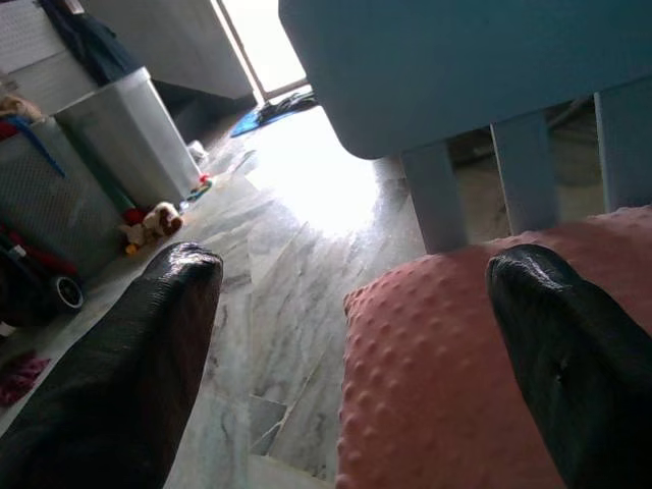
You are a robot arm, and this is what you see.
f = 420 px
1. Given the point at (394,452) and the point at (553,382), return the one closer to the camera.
The point at (553,382).
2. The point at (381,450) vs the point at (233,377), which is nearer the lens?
The point at (381,450).
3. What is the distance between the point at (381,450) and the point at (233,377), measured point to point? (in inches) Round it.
29 inches.
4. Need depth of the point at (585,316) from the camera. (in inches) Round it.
3 inches.
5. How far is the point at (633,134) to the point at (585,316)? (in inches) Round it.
16 inches.
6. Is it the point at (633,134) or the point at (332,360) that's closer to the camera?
The point at (633,134).
